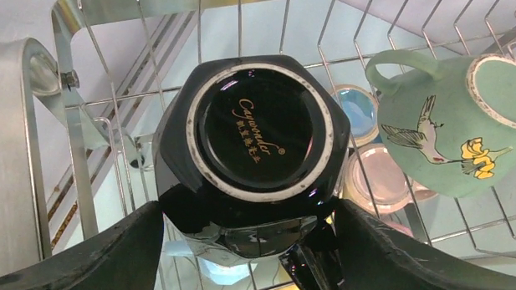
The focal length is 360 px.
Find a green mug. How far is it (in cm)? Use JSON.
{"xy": [465, 109], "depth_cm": 19.1}
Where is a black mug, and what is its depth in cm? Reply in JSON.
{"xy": [253, 130], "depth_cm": 11.8}
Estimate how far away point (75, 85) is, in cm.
21.1
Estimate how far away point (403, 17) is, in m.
0.676
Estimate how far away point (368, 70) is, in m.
0.235
